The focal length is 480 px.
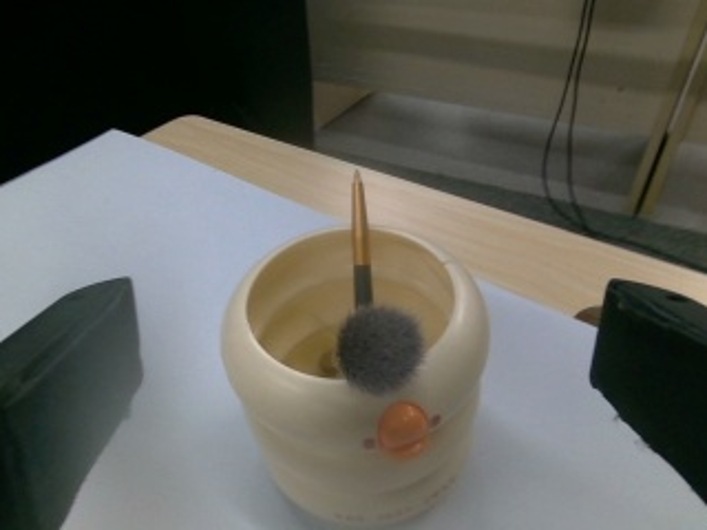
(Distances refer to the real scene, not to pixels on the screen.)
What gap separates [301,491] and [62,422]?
15.9 cm

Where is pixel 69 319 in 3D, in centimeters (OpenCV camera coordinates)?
(-4.4, 0.8, 7.1)

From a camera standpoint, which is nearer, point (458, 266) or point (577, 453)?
point (458, 266)

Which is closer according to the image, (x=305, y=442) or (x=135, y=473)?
(x=305, y=442)

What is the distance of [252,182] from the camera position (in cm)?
47.6

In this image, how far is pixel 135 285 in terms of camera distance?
341 millimetres

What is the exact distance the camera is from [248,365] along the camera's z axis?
0.166m

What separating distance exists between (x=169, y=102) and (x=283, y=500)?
1.032 meters

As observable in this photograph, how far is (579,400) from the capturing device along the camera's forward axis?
0.251 m

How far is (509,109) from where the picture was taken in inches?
55.30

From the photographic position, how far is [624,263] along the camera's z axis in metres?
0.352

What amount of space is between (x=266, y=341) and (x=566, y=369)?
16.5 centimetres

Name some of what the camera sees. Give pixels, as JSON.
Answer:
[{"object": "thin orange stick", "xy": [359, 226]}]

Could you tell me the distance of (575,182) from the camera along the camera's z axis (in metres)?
1.570

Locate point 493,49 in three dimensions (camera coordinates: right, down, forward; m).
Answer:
(0.380, -0.587, 1.326)

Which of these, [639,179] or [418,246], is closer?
[418,246]

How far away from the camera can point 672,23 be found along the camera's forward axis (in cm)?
110.6

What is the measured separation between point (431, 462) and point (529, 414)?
8.7 cm
